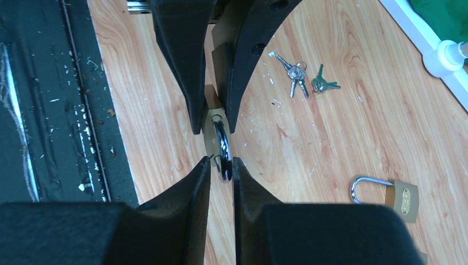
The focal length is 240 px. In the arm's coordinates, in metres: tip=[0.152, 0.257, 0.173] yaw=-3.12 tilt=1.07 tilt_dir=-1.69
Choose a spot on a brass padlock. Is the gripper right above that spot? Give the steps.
Brass padlock: at (402, 194)
Spot straight below the gripper: (222, 162)
Offset right in the image ≈ 0.305 m
Offset up in the image ≈ -0.035 m
Image right, in the arm's axes = (cos(yaw), sin(yaw)) = (cos(-3.12), sin(-3.12)) = (-1.000, -0.022)
Image up, in the arm's axes = (-sin(yaw), cos(yaw)) = (0.022, -1.000)
Move = offset right × image right + offset up × image up = 0.305 × (-1.000, -0.022) + (-0.035) × (0.022, -1.000) = (-0.306, 0.028) m
Goal = tip + move = (0.152, 0.257) + (-0.306, 0.028) = (-0.154, 0.285) m
Length of the move = √((-0.306)² + 0.028²) = 0.307 m
Lined up (within 0.02 m)? 0.307 ≥ 0.02, so no
